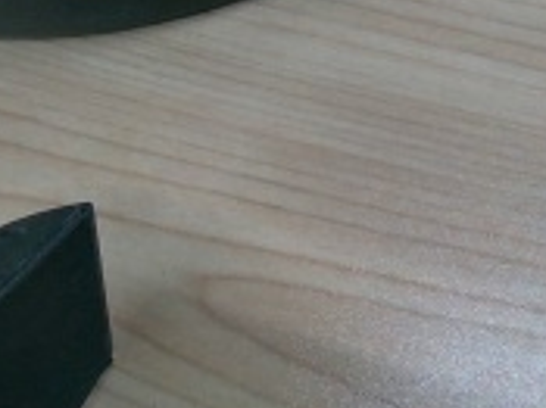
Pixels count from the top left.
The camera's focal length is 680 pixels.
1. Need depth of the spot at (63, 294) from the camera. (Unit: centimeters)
8.6 cm.
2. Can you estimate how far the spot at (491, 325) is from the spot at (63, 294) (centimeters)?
7.3 cm.
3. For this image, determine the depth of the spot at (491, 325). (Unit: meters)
0.119 m.
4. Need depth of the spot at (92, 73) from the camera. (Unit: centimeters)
15.8 cm.
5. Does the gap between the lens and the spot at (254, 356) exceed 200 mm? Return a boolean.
False
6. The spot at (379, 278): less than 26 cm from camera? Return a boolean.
True
